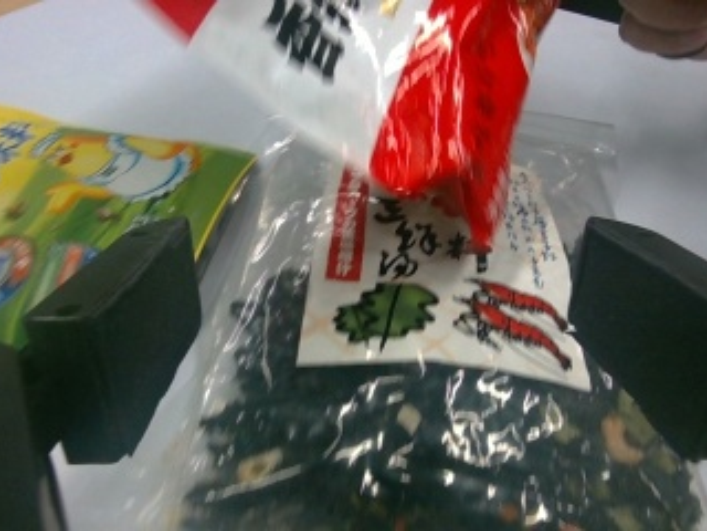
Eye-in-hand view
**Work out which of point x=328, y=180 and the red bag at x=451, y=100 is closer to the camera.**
The red bag at x=451, y=100.

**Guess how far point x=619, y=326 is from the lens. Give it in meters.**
Approximately 0.085 m.

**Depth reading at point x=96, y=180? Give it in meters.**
Approximately 0.215 m.

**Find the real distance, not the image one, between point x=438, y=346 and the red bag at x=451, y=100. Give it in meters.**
Approximately 0.077 m.

